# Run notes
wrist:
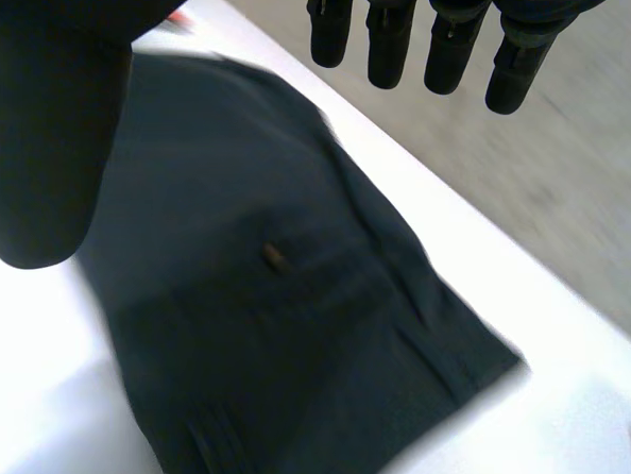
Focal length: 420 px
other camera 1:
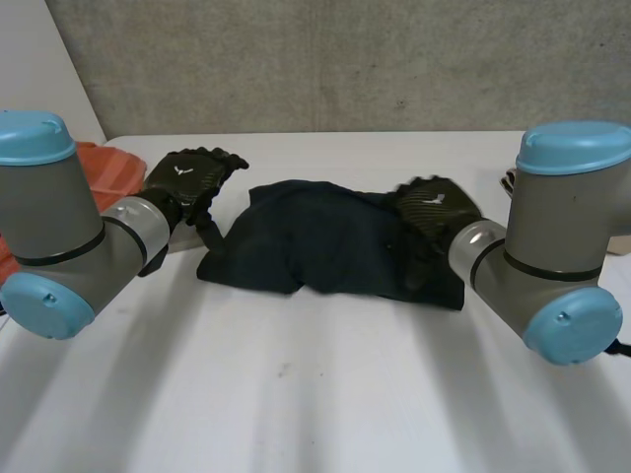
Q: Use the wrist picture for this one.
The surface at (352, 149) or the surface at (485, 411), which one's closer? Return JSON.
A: {"estimate": "surface at (485, 411)"}
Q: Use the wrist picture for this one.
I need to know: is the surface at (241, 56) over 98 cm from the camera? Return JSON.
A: {"estimate": false}
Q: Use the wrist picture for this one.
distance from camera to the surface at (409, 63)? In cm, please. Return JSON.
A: {"estimate_cm": 62.7}
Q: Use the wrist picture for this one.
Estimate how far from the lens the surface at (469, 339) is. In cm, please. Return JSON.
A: {"estimate_cm": 41.9}
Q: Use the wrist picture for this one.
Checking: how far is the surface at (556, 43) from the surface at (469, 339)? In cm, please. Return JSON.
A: {"estimate_cm": 38.3}
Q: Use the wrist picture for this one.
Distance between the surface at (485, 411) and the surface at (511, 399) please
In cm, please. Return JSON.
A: {"estimate_cm": 4.0}
